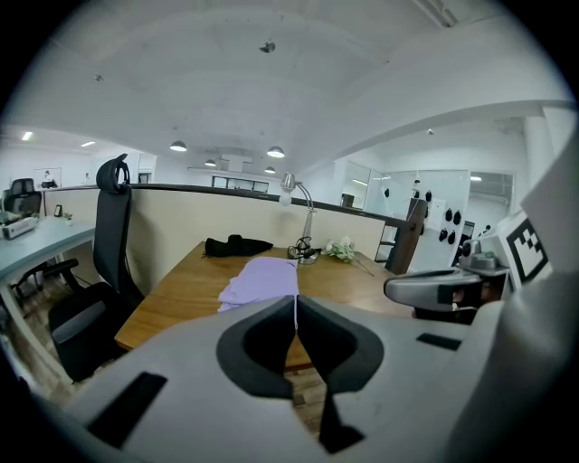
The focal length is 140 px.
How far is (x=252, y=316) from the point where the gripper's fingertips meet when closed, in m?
0.053

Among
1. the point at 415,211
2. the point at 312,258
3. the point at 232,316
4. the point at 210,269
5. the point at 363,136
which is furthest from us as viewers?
the point at 363,136

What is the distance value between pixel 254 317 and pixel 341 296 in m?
0.439

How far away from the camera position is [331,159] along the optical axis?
3.143 m

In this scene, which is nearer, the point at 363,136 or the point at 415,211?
the point at 415,211

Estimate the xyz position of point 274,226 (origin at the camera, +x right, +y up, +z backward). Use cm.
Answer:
(-10.0, 1.9, -73.8)

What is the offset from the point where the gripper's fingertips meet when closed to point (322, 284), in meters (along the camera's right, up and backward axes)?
(0.102, -0.149, -0.371)

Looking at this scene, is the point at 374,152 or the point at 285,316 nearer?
the point at 285,316

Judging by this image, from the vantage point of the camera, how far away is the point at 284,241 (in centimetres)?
77.0

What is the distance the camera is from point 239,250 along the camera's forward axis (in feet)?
1.938

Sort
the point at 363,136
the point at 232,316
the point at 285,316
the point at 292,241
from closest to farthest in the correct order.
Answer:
the point at 232,316, the point at 285,316, the point at 292,241, the point at 363,136

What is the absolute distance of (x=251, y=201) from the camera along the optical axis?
0.681m

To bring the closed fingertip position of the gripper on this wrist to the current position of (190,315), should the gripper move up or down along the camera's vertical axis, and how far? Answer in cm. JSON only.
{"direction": "down", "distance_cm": 14.8}

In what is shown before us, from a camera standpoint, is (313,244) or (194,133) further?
(194,133)

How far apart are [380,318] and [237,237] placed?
22.77 inches

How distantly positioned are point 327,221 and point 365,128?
208.7cm

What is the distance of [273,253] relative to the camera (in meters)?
0.681

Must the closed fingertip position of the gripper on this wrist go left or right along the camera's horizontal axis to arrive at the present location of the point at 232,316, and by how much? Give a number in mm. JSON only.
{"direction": "left", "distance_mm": 42}

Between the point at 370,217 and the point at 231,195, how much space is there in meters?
0.892

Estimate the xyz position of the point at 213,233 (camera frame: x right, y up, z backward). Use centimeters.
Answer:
(-42.0, -2.0, -66.9)

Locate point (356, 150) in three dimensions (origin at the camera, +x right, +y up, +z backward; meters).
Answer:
(1.218, 1.518, -2.253)

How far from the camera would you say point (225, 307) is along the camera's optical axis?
28.8 cm

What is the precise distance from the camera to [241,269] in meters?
0.486

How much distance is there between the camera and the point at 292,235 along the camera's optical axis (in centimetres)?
77.3

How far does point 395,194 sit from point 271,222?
3.933 m

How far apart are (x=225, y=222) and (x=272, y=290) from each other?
18.95 inches

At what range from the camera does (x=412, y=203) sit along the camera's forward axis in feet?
3.835
